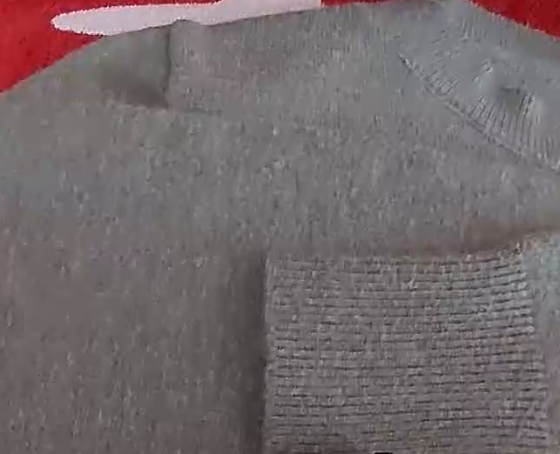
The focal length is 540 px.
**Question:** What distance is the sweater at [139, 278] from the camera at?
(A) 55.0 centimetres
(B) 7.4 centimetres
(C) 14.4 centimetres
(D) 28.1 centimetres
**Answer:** C

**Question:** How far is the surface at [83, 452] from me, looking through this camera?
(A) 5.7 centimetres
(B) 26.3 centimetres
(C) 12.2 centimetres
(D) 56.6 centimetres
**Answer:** C

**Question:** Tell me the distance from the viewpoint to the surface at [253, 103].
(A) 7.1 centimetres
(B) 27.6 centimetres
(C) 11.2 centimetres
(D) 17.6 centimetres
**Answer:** D

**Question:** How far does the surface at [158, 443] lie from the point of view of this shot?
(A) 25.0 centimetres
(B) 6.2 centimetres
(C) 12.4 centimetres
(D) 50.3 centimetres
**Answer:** C

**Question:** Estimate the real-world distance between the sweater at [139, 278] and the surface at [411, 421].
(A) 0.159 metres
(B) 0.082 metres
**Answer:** B

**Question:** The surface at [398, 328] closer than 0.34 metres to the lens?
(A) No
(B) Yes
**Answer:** B

